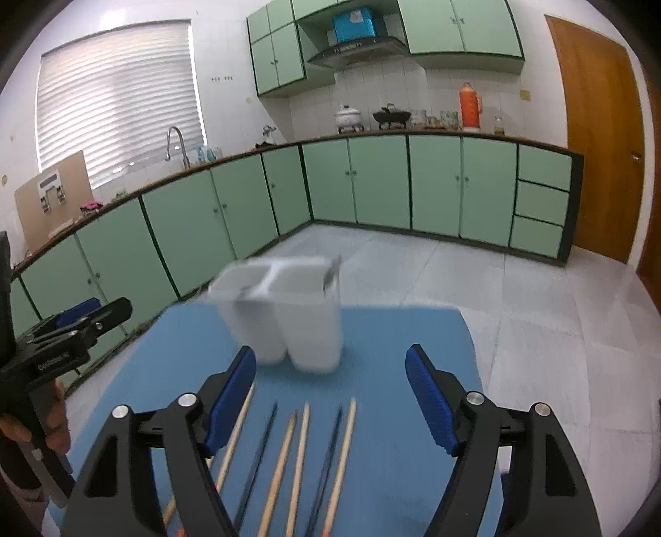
**How far apart are the point at [425, 446] and the white two-compartment utensil holder at [288, 310] in real space, point to point?**
0.201 m.

**Locate a blue mat and estimate the distance from the camera (m).**
[396, 371], 0.295 m

